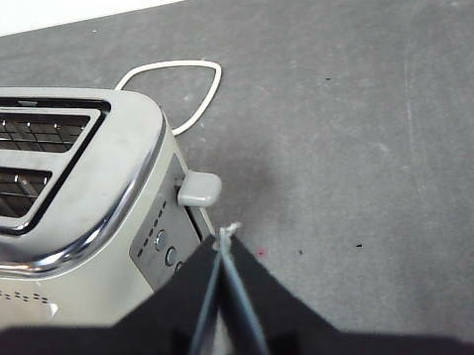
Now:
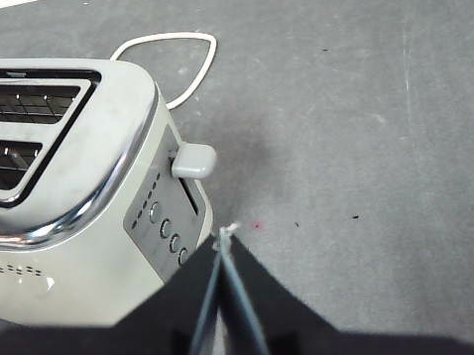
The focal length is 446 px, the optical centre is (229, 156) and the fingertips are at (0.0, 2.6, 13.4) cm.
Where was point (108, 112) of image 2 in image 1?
[117, 142]
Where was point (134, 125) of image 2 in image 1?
[142, 154]
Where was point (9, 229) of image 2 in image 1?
[17, 257]
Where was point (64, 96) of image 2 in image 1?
[74, 125]
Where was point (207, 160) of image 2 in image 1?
[213, 189]
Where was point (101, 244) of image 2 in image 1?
[108, 272]
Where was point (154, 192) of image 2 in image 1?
[160, 220]
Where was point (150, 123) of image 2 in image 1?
[157, 152]
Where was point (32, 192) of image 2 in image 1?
[41, 220]
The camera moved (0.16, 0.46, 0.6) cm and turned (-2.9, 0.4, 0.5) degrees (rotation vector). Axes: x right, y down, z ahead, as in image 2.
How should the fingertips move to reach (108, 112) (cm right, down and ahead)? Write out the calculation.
Same point in image 1: (117, 142)
Lens distortion: small
With the camera's turn undone = (117, 142) rotated by (2.9, -0.4, -0.5) degrees = (113, 120)
Shift in y = 120 - 112 = 8 px, too small to triangulate
Estimated depth ≈ 28.4 cm
Right of the camera = (x - centre x) * depth / focal length = (108 - 229) * 28.4 / 446 = -7.7 cm
Down from the camera = (y - centre y) * depth / focal length = (112 - 156) * 28.4 / 446 = -2.8 cm
From the fingertips = (right, down, depth) - fingertips = (-7.7, -2.8, 28.4) - (0.0, 2.6, 13.4) = (-7.7, -5.4, 15.0) cm
Is that point where the fingertips would close? no
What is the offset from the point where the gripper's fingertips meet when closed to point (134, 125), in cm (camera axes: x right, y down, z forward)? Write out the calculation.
Same point in image 1: (142, 154)
Lens distortion: small
With the camera's turn undone = (142, 154) rotated by (2.9, -0.4, -0.5) degrees = (139, 132)
Shift in y = 132 - 125 = 7 px, too small to triangulate
Estimated depth ≈ 27.6 cm
Right of the camera = (x - centre x) * depth / focal length = (134 - 229) * 27.6 / 446 = -5.9 cm
Down from the camera = (y - centre y) * depth / focal length = (125 - 156) * 27.6 / 446 = -1.9 cm
From the fingertips = (right, down, depth) - fingertips = (-5.9, -1.9, 27.6) - (0.0, 2.6, 13.4) = (-5.9, -4.5, 14.2) cm
Is that point where the fingertips would close? no
